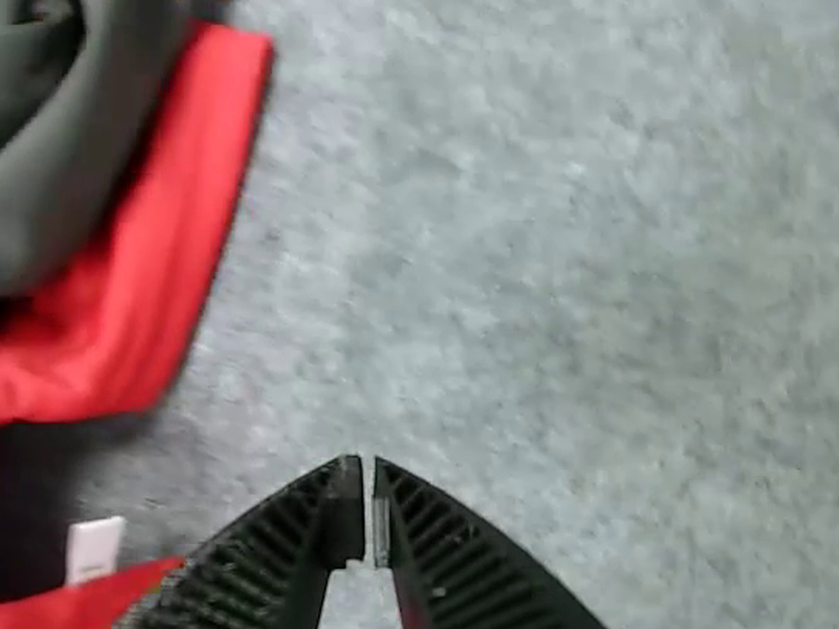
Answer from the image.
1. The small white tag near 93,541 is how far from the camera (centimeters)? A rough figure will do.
Roughly 16 cm
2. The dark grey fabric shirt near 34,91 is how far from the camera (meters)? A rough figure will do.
Roughly 0.16 m
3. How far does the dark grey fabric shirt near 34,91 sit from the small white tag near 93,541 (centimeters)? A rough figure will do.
Roughly 10 cm
